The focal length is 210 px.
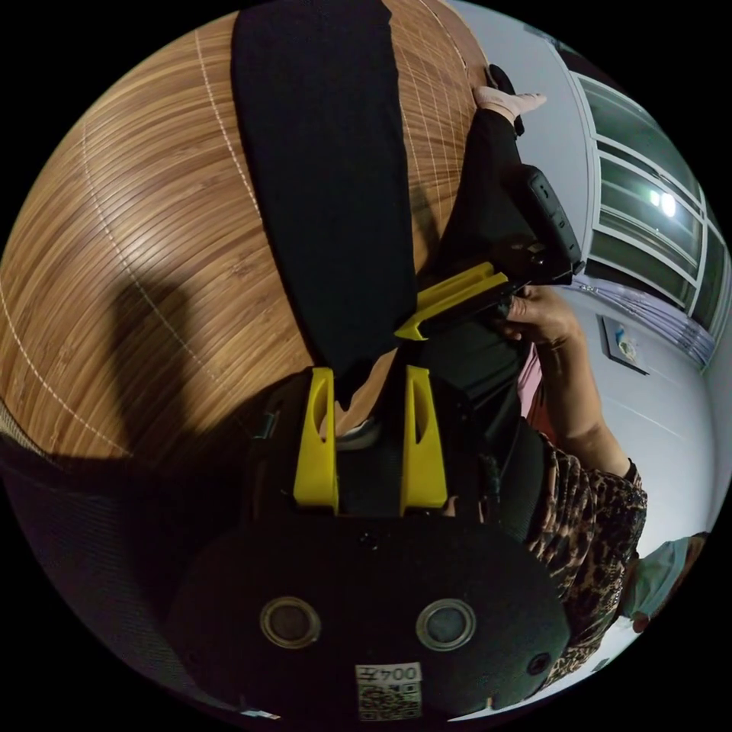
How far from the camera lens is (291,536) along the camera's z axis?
45 mm

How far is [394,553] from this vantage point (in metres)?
0.04

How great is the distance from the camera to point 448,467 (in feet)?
0.23

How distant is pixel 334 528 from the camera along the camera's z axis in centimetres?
4.8

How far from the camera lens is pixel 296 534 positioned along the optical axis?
1.81 inches

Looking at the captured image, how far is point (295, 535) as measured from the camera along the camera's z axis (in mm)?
46

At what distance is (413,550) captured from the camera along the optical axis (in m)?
0.04

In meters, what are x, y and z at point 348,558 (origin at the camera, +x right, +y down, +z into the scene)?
(-0.005, 0.046, 0.041)

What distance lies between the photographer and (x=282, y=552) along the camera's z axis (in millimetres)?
41

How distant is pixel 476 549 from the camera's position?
0.04 m
